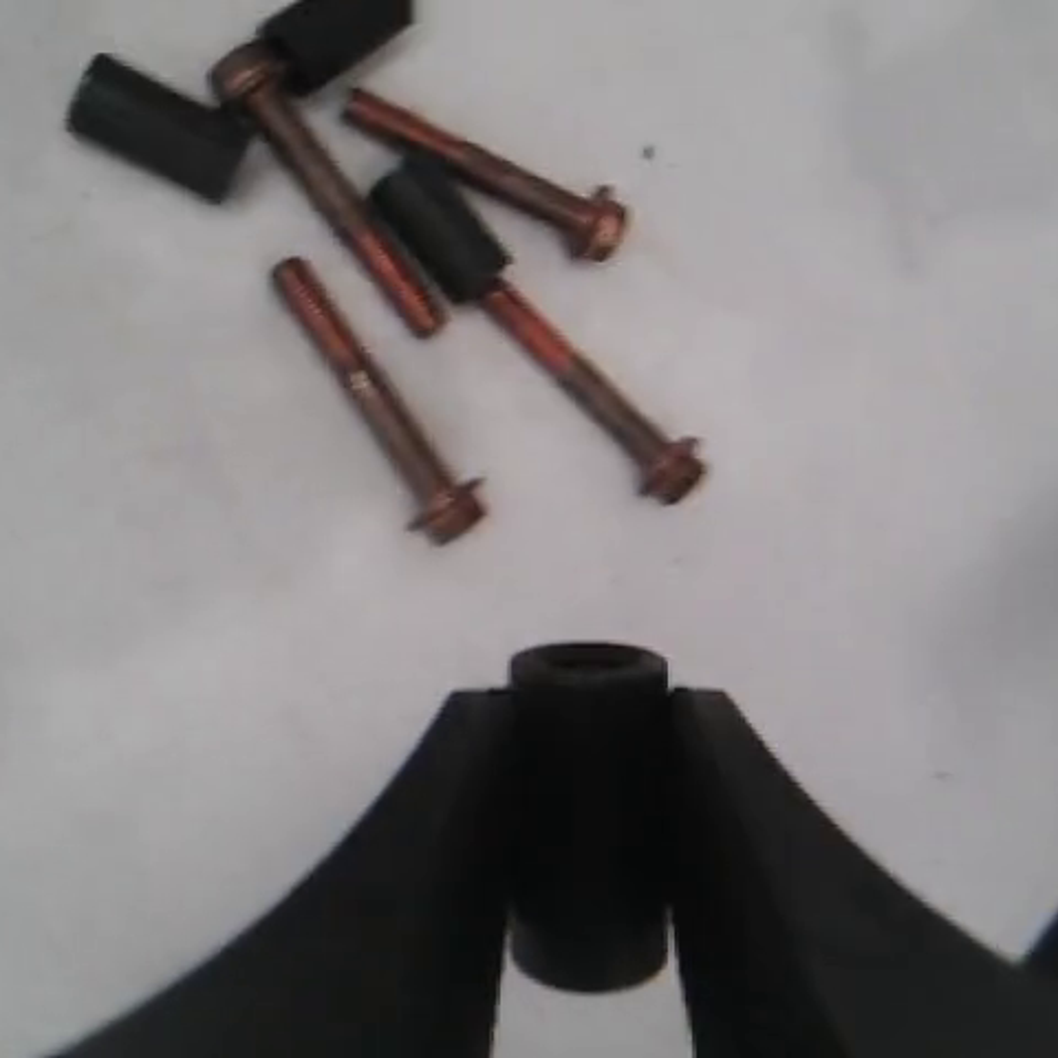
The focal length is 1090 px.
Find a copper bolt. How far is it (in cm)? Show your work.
Location: (452, 512)
Endpoints: (275, 287), (466, 532)
Apparent span = sqrt((466 - 275)^2 + (532 - 287)^2) = 311 px
Real span: about 7.0 cm
Depth = focal length * real span / apparent span = 1090 * 7.0 / 311 = 24.5 cm
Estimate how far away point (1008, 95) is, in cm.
36.5
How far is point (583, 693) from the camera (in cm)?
10.5
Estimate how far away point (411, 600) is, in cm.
25.4
